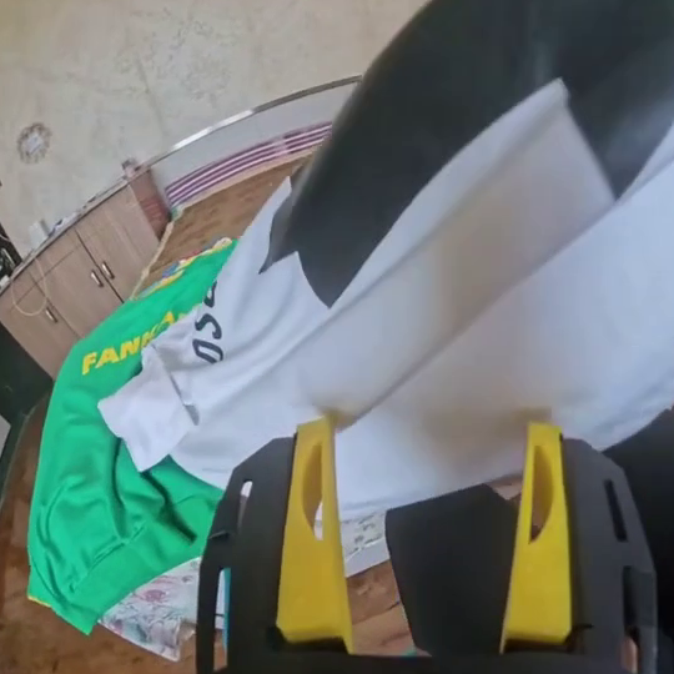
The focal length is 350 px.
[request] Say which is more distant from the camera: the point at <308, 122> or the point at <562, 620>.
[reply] the point at <308, 122>
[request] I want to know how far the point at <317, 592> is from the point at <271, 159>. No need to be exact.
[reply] about 267 cm
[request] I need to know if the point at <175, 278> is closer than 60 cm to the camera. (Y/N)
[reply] N
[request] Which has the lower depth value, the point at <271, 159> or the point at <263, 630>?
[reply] the point at <263, 630>
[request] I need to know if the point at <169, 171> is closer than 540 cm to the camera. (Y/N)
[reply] Y
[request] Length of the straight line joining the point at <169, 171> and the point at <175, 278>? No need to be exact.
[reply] about 189 cm
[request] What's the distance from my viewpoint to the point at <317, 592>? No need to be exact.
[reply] about 6 cm
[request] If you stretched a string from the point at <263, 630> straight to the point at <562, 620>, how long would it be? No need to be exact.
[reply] about 6 cm
